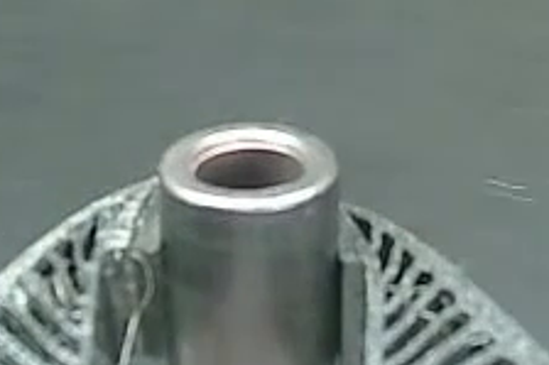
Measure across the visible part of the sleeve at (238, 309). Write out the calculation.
Real span: about 1.9 cm
Opposite edges: (166, 311), (340, 307)
Span in the image = sqrt((340 - 166)^2 + (311 - 307)^2) = 174 px
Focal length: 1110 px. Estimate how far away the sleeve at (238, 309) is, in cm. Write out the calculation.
Depth = focal length * real span / span in the image = 1110 * 1.9 / 174 = 12.1 cm
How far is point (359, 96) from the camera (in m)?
0.289
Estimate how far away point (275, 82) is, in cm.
29.0
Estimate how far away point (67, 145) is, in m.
0.286
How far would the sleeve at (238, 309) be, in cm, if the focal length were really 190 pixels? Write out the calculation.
Depth = focal length * real span / span in the image = 190 * 1.9 / 174 = 2.1 cm
